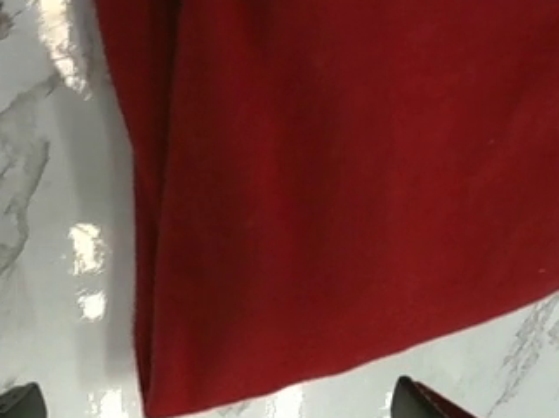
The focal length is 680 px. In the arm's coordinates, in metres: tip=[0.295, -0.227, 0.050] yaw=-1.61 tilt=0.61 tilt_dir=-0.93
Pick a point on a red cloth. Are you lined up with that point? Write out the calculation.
Red cloth: pixel (391, 96)
Going straight down, the gripper lands at: (161, 338)
Error right in the picture ≈ 0.057 m
Error up in the picture ≈ 0.055 m
Picture right, in the arm's axes = (cos(yaw), sin(yaw)) = (cos(-1.61), sin(-1.61)) = (-0.039, -0.999)
Picture up, in the arm's axes = (-sin(yaw), cos(yaw)) = (0.999, -0.039)
Move = error right · picture right + error up · picture up = 0.057 · (-0.039, -0.999) + 0.055 · (0.999, -0.039) = (0.053, -0.059) m
New position = tip + move = (0.295, -0.227) + (0.053, -0.059) = (0.348, -0.286) m
Distance to move = √(0.053² + (-0.059)²) = 0.079 m
Lined up (within 0.02 m)? 0.079 ≥ 0.02, so no
